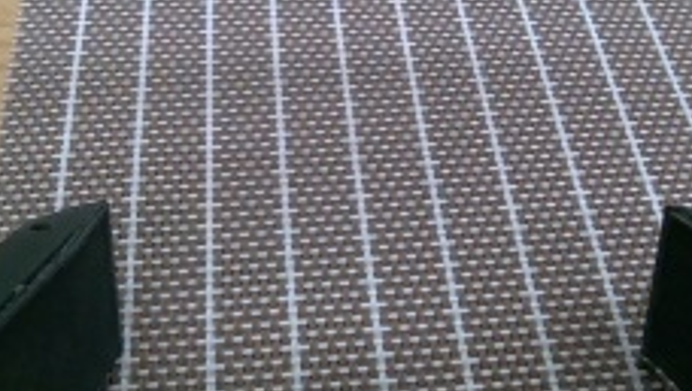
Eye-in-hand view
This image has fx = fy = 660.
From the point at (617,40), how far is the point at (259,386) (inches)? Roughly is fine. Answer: About 4 in.
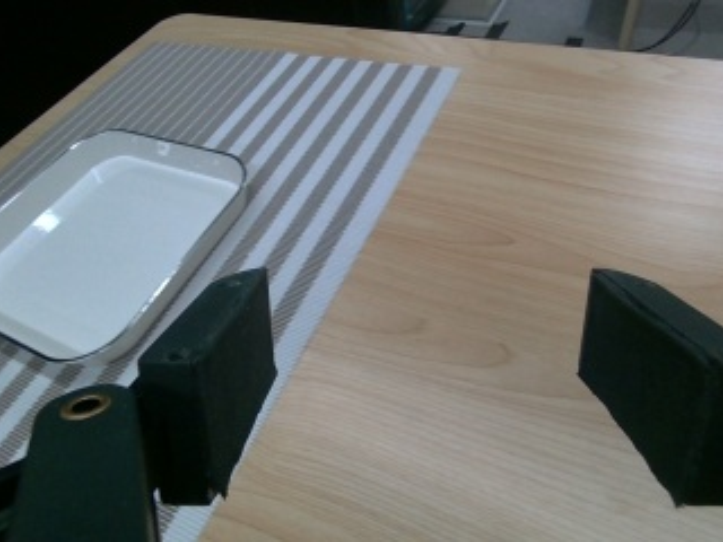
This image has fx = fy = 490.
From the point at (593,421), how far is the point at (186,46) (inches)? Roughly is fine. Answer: About 17 in.
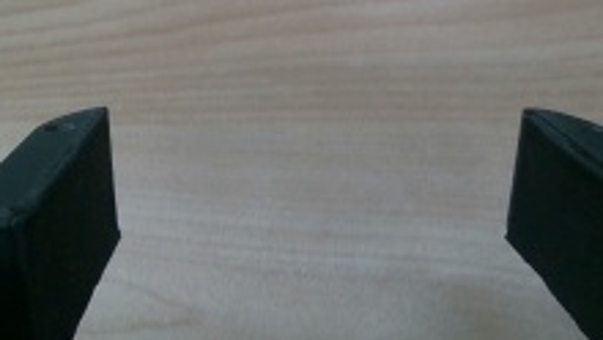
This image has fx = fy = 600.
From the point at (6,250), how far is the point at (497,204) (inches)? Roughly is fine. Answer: About 4 in.
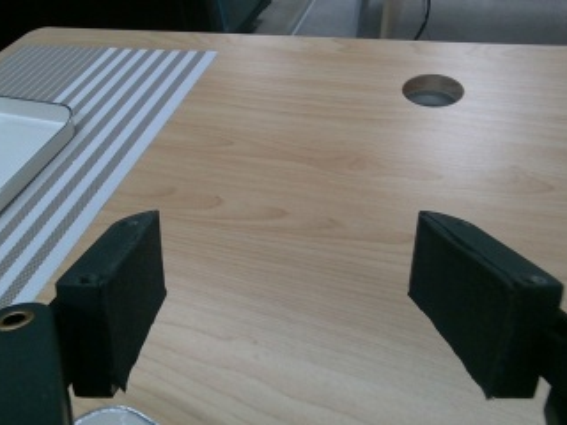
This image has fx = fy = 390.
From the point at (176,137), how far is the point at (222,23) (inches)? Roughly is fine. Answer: About 56 in.
